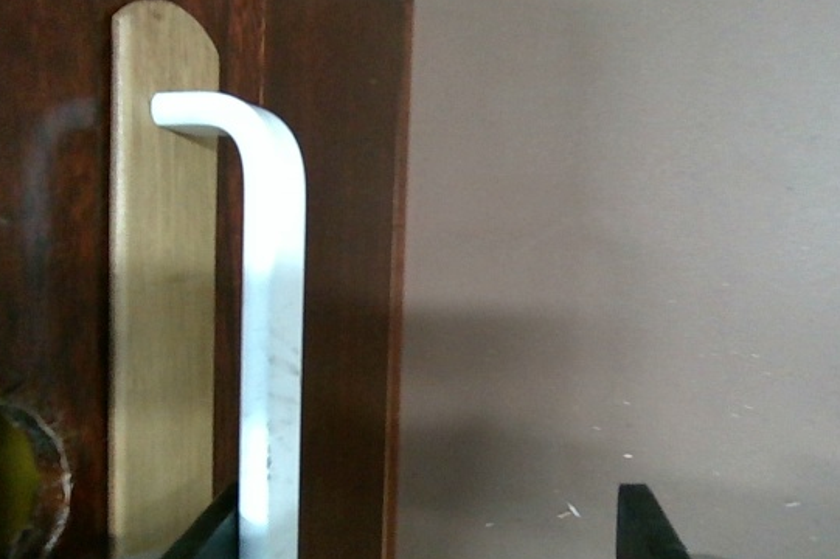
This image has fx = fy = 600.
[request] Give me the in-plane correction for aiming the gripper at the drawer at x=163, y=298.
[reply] 2.5 inches to the left, then 2.4 inches up.
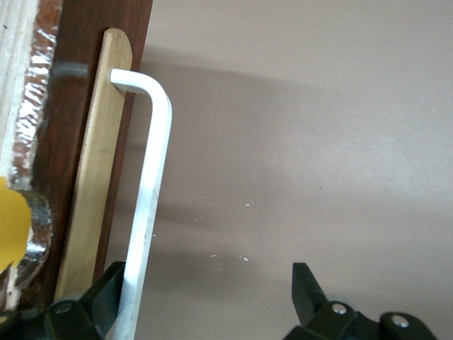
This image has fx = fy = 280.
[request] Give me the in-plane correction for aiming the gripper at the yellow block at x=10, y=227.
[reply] 3.6 inches to the left, then 1.6 inches up.
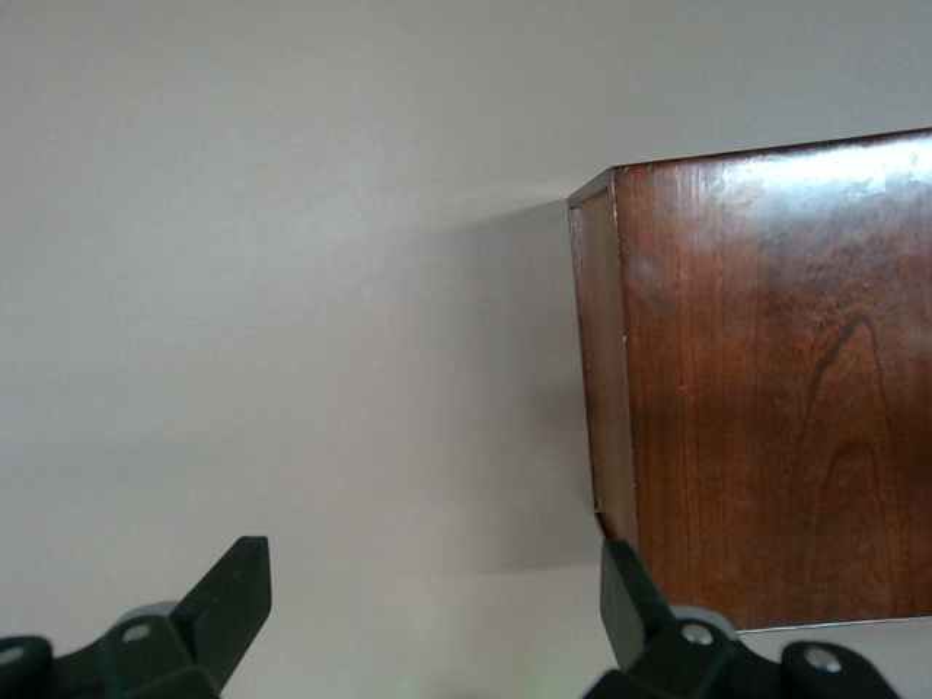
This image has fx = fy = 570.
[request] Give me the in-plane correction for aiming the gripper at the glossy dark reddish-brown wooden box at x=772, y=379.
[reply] 8.5 inches to the right, then 1.1 inches up.
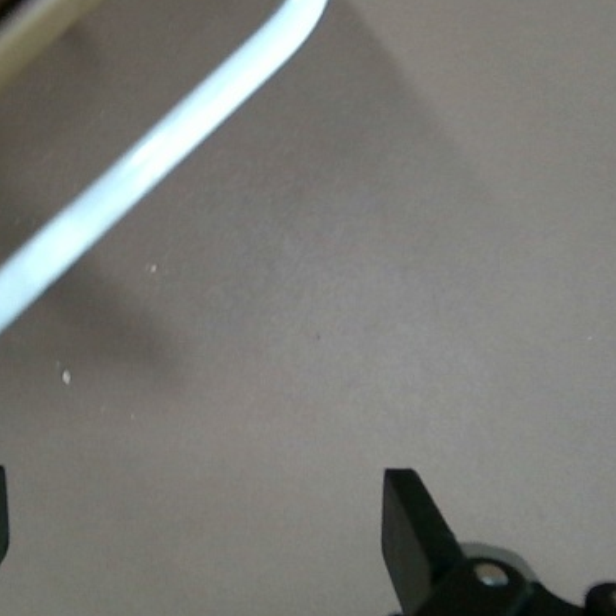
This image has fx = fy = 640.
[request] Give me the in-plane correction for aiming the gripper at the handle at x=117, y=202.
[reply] 0.7 inches to the left, then 3.1 inches up.
